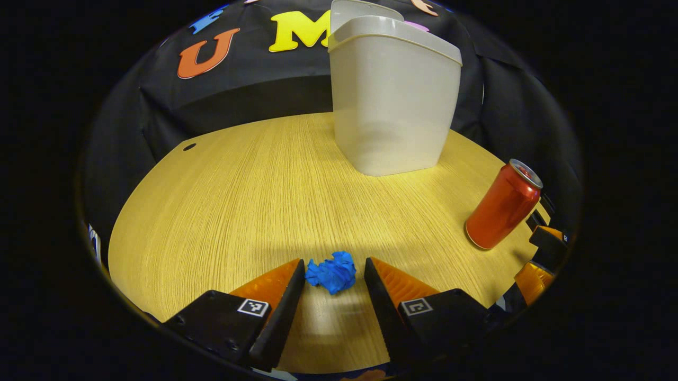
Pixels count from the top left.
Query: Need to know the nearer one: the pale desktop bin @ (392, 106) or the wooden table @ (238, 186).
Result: the pale desktop bin
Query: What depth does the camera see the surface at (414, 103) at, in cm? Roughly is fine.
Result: 17 cm
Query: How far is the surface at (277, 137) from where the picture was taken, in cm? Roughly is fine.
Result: 37 cm
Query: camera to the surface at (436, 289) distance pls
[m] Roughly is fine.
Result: 0.11 m
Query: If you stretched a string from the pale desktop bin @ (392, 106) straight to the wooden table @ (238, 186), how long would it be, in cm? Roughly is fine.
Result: 24 cm
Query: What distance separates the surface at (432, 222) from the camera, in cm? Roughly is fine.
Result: 17 cm
